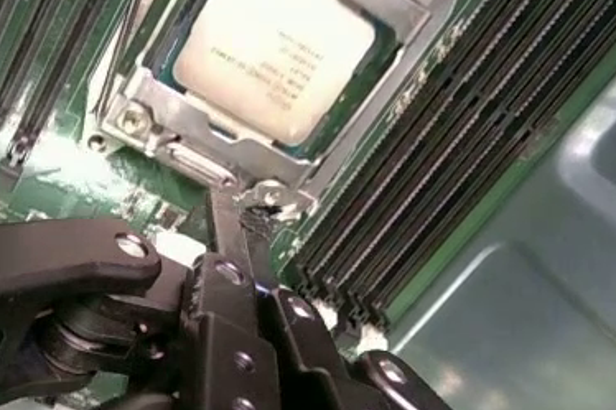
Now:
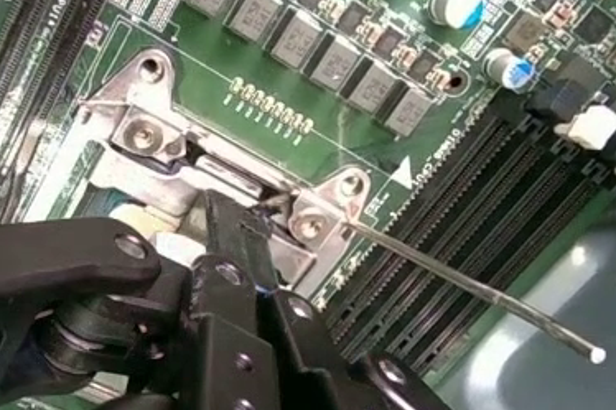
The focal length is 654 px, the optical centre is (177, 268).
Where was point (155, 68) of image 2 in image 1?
out of view
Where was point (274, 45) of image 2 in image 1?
out of view
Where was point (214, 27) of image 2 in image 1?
out of view
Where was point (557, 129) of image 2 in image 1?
out of view
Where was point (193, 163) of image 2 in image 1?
out of view
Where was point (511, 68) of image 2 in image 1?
out of view
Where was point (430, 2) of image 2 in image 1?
out of view
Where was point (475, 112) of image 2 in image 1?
out of view
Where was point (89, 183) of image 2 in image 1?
out of view
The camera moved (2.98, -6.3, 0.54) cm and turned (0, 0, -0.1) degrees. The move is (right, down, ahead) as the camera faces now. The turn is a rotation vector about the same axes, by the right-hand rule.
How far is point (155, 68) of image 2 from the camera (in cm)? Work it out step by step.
Same point in image 1: out of view, so can't triangulate
Estimated depth ~ 14.5 cm
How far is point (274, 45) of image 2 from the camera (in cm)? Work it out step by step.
Same point in image 1: out of view, so can't triangulate
Estimated depth ~ 13.6 cm
